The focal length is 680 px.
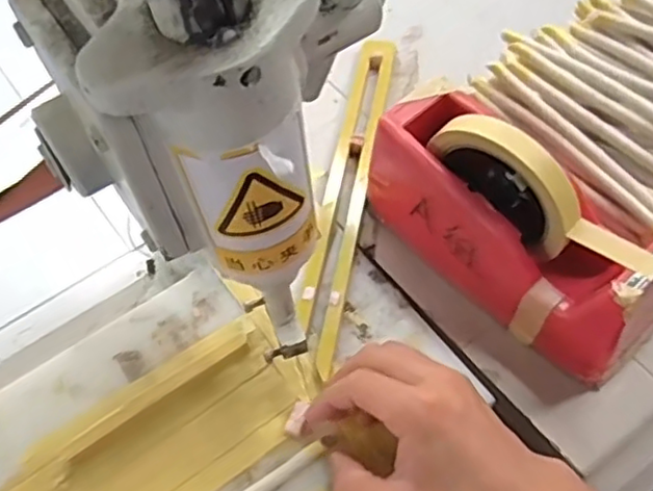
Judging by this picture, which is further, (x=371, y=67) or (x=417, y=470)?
(x=371, y=67)

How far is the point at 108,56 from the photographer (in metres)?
0.220

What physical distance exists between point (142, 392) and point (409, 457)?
181mm

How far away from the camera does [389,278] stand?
1.569 ft

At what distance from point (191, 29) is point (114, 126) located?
0.046 m

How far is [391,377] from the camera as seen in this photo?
1.251 ft

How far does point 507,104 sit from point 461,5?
0.575 ft

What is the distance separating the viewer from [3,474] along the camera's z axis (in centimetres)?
41.8

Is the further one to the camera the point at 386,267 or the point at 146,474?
the point at 386,267

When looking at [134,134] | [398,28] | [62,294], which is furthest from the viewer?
[398,28]

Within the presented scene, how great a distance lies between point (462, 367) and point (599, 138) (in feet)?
0.584

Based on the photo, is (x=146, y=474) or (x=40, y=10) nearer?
(x=40, y=10)

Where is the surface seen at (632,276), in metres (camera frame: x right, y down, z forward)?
(0.163, 0.016, 0.364)

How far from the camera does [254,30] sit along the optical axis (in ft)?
0.729

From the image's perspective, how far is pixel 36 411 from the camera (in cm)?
43.8

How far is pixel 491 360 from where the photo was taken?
1.439ft

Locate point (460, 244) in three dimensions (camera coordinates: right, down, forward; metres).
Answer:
(0.084, 0.000, 0.427)

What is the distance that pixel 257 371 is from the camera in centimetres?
44.5

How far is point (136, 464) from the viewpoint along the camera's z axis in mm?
417

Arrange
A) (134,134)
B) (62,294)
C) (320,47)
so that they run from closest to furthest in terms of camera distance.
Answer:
(134,134) → (320,47) → (62,294)

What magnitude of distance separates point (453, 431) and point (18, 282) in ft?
1.294

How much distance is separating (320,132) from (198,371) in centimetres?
22.1

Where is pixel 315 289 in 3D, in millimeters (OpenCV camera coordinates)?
(-8, 30, 469)
